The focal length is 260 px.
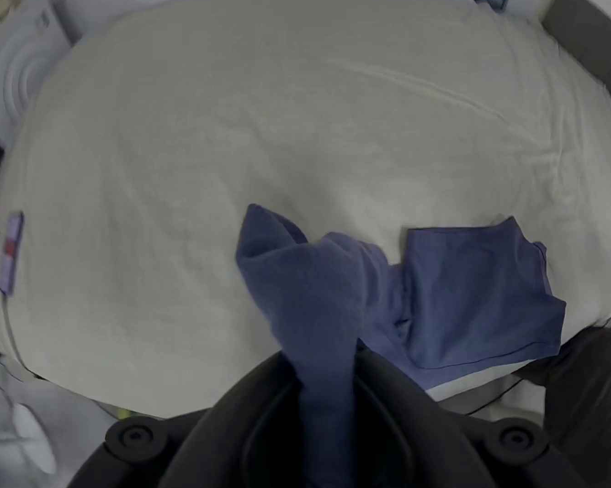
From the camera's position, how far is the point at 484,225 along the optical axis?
0.274 meters

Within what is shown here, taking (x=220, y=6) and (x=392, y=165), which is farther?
(x=220, y=6)

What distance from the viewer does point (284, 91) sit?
350mm

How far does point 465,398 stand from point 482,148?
1.154 feet

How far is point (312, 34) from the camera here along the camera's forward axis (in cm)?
39.6

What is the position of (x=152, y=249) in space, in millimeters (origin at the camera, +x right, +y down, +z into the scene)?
(-197, 11, 300)

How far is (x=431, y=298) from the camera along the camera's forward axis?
249 millimetres

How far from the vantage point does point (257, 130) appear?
332 millimetres

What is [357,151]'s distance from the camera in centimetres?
31.2

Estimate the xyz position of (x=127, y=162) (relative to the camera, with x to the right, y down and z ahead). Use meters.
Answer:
(-0.287, -0.122, 0.341)

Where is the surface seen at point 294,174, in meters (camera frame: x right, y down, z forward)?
(-0.014, -0.085, 0.310)

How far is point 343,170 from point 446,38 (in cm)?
43.9

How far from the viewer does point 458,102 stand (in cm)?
32.7

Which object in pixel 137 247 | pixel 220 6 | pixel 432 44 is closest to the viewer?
pixel 137 247

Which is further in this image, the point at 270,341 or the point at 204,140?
the point at 204,140

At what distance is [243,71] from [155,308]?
15.42 inches

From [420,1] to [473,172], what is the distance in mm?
591

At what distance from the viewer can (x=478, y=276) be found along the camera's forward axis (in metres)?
0.252

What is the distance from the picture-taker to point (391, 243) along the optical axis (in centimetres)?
27.9

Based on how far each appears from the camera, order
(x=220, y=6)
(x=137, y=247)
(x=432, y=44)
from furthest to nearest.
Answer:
(x=220, y=6) → (x=432, y=44) → (x=137, y=247)

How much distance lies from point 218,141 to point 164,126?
0.118 metres

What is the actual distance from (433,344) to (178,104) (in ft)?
1.646
